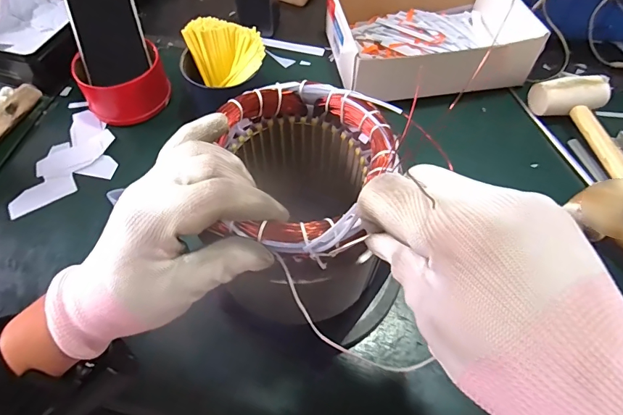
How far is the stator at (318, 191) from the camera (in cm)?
32.6
